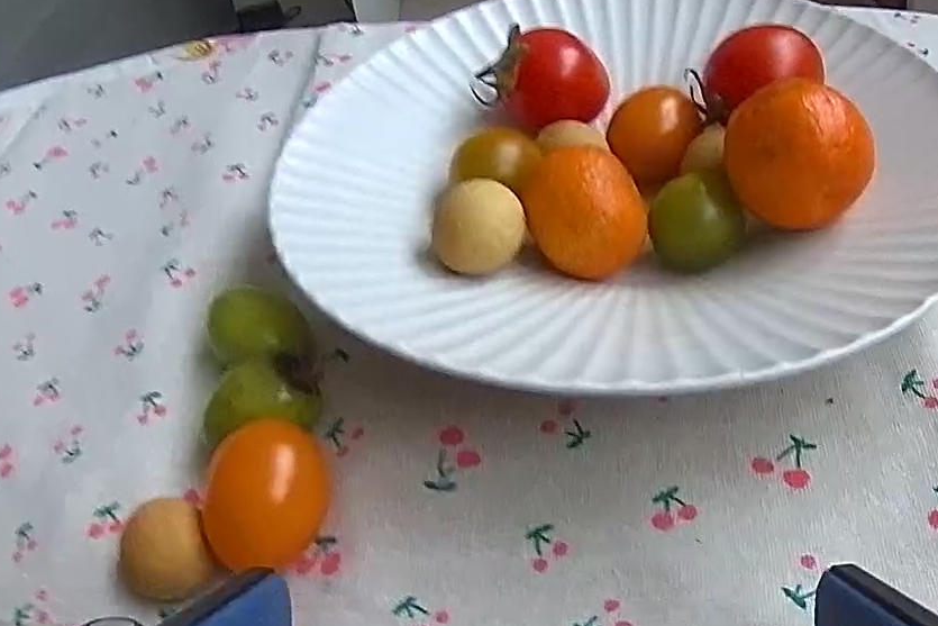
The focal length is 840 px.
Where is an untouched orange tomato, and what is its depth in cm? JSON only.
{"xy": [269, 477], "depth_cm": 18.0}
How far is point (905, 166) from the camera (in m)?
0.23
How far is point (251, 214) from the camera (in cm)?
28.9
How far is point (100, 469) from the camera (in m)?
0.22
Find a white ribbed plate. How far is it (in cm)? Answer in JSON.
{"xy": [363, 166], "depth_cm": 25.2}
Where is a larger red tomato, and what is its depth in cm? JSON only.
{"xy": [544, 81], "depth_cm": 25.4}
